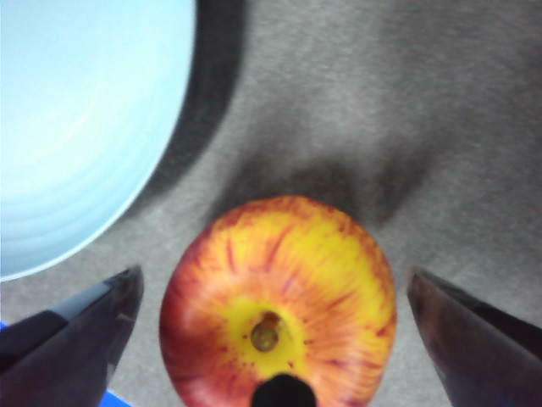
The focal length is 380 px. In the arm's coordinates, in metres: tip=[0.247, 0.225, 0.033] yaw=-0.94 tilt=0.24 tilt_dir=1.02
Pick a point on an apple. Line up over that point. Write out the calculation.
Apple: at (279, 297)
Where the gripper would land: (277, 276)
Offset right in the picture ~ 0.004 m
Offset up in the picture ~ 0.008 m, after correcting for the viewing angle (in raw pixels, the point is below the landing spot)
Picture right, in the arm's axes = (cos(yaw), sin(yaw)) = (cos(-0.94), sin(-0.94)) = (0.590, -0.808)
Picture up, in the arm's axes = (-sin(yaw), cos(yaw)) = (0.808, 0.590)
Move = offset right * picture right + offset up * picture up = 0.004 * (0.590, -0.808) + 0.008 * (0.808, 0.590) = (0.009, 0.001) m
Goal = tip + move = (0.247, 0.225) + (0.009, 0.001) = (0.256, 0.226) m
Distance to move = sqrt(0.009**2 + 0.001**2) = 0.009 m
Lined up before the move (within 0.02 m)? 0.009 < 0.02, so yes
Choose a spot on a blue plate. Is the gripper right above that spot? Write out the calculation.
Blue plate: at (77, 119)
Where the gripper would land: (277, 276)
Offset right in the picture ~ -0.081 m
Offset up in the picture ~ 0.055 m
Picture right, in the arm's axes = (cos(yaw), sin(yaw)) = (cos(-0.94), sin(-0.94)) = (0.590, -0.808)
Picture up, in the arm's axes = (-sin(yaw), cos(yaw)) = (0.808, 0.590)
Move = offset right * picture right + offset up * picture up = -0.081 * (0.590, -0.808) + 0.055 * (0.808, 0.590) = (-0.003, 0.098) m
Goal = tip + move = (0.247, 0.225) + (-0.003, 0.098) = (0.244, 0.323) m
Distance to move = sqrt((-0.003)**2 + 0.098**2) = 0.098 m
Lined up (within 0.02 m)? 0.098 >= 0.02, so no
